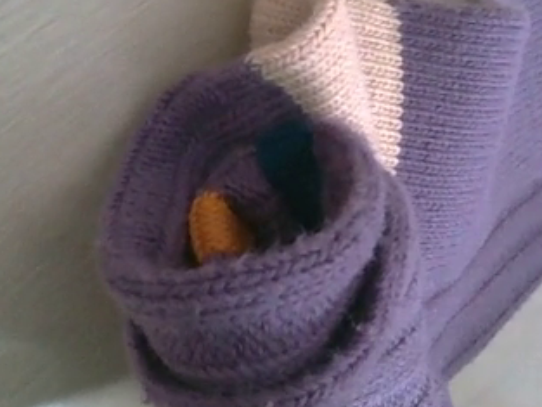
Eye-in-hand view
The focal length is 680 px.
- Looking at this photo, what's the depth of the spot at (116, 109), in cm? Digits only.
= 9.1
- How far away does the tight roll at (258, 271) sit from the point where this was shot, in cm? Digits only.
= 6.9
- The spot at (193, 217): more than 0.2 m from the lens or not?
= No.
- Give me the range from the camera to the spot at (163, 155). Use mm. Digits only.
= 89
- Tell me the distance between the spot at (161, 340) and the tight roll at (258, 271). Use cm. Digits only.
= 1.4
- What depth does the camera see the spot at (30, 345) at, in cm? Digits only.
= 9.1
